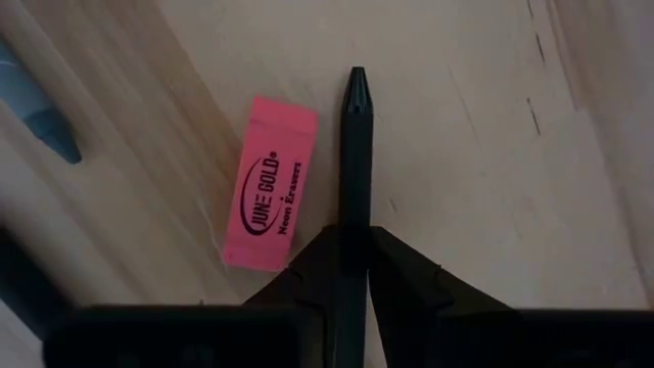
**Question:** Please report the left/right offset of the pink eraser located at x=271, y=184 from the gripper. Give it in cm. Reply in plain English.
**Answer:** Just about 2.5 centimetres to the left.

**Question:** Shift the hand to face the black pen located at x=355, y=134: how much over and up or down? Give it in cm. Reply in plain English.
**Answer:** Adjust 0.3 centimetres to the left and 3.8 centimetres up.

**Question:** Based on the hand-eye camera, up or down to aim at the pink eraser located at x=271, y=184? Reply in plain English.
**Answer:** Nudge it up.

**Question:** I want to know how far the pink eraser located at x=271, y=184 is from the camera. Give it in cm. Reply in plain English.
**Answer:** Somewhere near 8.5 centimetres.

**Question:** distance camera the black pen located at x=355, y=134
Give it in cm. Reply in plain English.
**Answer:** 8.8 centimetres or so.

